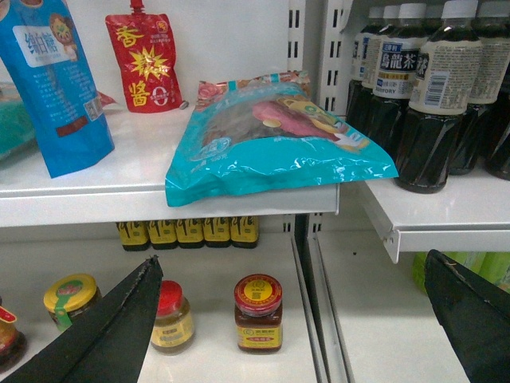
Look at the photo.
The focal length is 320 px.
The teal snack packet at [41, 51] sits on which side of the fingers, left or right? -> left
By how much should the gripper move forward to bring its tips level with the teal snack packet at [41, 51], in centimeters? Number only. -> 25.6
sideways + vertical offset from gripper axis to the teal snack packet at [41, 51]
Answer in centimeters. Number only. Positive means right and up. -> -21.3, 3.7
